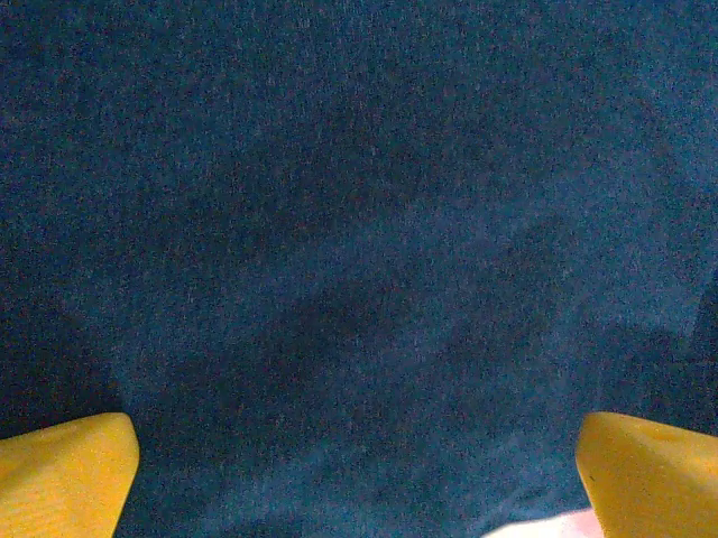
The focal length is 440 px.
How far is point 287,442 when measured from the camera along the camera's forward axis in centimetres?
12.1

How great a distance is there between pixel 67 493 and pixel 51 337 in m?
0.029

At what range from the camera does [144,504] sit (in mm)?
106

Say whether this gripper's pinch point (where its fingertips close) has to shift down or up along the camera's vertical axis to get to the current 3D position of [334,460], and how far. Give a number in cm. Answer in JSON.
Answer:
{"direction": "down", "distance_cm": 2.2}

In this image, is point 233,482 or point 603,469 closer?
point 603,469

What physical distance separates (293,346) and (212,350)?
0.82 inches

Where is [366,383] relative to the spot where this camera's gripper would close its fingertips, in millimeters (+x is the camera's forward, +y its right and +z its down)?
(39, 3, -1)

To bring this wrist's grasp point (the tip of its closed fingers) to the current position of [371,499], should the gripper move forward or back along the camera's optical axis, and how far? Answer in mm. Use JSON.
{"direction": "forward", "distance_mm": 52}

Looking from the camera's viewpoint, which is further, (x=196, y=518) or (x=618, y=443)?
(x=196, y=518)

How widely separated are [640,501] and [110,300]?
105 millimetres

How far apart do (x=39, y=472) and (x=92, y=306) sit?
3.1cm

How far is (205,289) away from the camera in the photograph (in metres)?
0.098

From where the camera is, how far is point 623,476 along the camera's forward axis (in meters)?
0.079

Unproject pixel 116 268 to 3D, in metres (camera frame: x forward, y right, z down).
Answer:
(0.087, -0.047, 0.000)

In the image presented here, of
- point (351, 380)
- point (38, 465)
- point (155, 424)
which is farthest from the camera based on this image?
point (351, 380)

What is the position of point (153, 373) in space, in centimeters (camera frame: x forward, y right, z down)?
(9.9, -4.5, 2.3)

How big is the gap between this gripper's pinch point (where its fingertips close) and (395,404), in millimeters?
49

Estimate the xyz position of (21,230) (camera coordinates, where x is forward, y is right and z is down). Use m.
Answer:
(0.077, -0.058, -0.007)

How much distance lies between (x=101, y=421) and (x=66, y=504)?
15mm

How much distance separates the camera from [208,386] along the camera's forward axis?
10.6 centimetres

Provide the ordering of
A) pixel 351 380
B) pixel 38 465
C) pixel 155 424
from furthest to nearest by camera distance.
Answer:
pixel 351 380, pixel 155 424, pixel 38 465

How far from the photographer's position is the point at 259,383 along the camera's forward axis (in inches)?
4.46

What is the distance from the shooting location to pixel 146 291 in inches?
3.61

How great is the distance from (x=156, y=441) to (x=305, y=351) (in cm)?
4.1

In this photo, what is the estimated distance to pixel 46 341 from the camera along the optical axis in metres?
0.085

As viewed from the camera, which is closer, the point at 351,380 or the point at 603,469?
the point at 603,469

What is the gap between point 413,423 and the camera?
14.6cm
